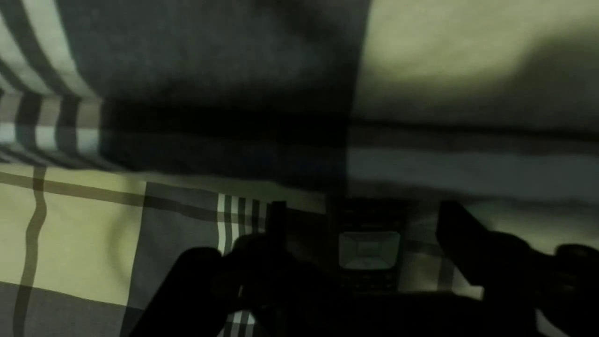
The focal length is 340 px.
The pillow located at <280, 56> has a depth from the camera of 71 mm.
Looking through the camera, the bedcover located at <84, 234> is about 265 mm away.
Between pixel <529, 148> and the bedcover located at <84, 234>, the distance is 293 mm.
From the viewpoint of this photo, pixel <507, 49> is 67 mm away.
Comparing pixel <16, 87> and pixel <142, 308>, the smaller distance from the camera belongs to pixel <16, 87>.
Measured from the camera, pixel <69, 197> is 266 mm away.
